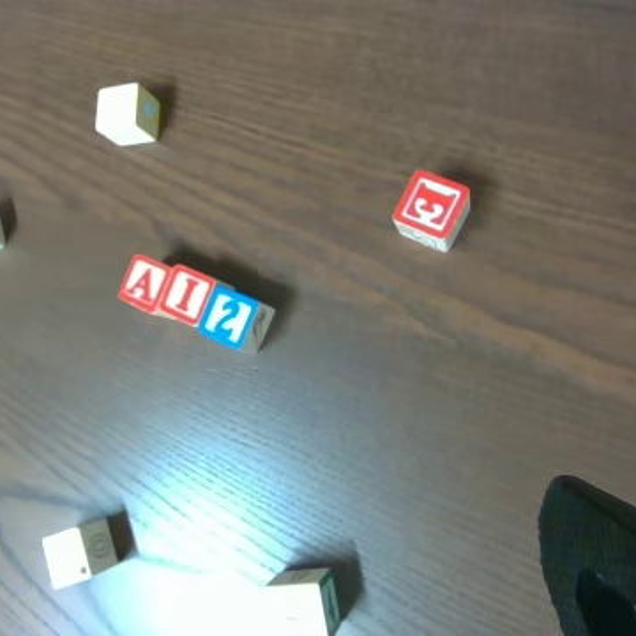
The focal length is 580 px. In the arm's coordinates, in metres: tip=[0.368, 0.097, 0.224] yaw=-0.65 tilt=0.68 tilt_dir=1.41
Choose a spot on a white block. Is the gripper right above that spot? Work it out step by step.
White block: pixel (78, 548)
Spot straight below the gripper: (410, 444)
Gap right in the image ≈ -0.195 m
Gap up in the image ≈ -0.065 m
Image right, in the arm's axes = (cos(yaw), sin(yaw)) = (cos(-0.65), sin(-0.65)) = (0.796, -0.605)
Image up, in the arm's axes = (-sin(yaw), cos(yaw)) = (0.605, 0.796)
Move = gap right × image right + gap up × image up = -0.195 × (0.796, -0.605) + (-0.065) × (0.605, 0.796) = (-0.195, 0.066) m
New position = tip + move = (0.368, 0.097) + (-0.195, 0.066) = (0.173, 0.163) m
Distance to move = √((-0.195)² + 0.066²) = 0.206 m
Lined up (within 0.02 m)? 0.206 ≥ 0.02, so no
